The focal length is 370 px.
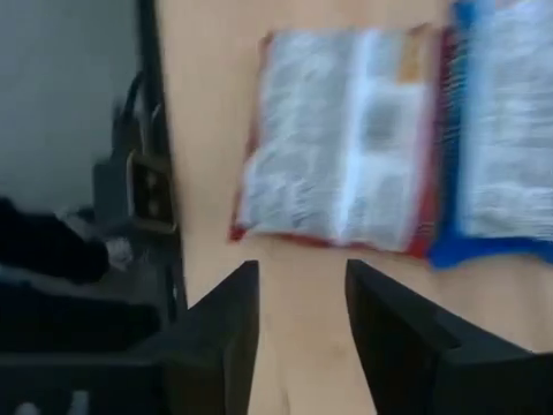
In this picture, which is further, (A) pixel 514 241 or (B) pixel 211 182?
(B) pixel 211 182

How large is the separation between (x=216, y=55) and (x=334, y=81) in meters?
0.103

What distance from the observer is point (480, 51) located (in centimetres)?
18.9

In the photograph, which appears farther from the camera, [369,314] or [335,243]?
[335,243]

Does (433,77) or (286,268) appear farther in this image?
(286,268)

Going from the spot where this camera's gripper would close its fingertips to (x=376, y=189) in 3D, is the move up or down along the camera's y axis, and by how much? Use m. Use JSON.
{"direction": "up", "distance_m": 0.028}

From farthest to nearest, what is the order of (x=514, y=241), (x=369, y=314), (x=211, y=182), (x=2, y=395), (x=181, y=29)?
(x=181, y=29), (x=211, y=182), (x=514, y=241), (x=369, y=314), (x=2, y=395)

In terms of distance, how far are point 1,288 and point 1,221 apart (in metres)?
0.050

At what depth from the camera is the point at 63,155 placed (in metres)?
0.277

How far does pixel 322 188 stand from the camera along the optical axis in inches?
7.55

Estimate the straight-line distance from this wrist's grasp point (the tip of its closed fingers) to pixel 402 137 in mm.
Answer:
111

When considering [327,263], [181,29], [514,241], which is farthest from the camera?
[181,29]

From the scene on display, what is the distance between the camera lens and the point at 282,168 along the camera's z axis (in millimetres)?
198

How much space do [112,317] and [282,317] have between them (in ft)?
0.377

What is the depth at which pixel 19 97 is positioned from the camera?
0.300 meters

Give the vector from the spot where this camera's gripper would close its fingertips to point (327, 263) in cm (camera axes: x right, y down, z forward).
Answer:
(2.1, 1.3, 10.8)

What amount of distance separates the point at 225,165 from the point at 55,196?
133mm

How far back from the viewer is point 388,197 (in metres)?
0.185

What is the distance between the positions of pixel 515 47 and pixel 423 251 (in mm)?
110

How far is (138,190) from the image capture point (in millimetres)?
208

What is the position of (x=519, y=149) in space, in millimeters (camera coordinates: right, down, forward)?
(115, -28, 178)

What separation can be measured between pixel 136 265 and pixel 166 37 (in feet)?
0.550

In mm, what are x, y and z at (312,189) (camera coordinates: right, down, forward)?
(19, -9, 193)

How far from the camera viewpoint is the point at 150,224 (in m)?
0.212

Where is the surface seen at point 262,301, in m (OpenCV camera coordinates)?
(-0.009, 0.056, 0.223)

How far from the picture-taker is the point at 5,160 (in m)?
0.290

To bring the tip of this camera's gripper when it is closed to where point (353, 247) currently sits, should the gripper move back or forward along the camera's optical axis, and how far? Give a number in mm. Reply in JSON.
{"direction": "forward", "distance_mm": 104}
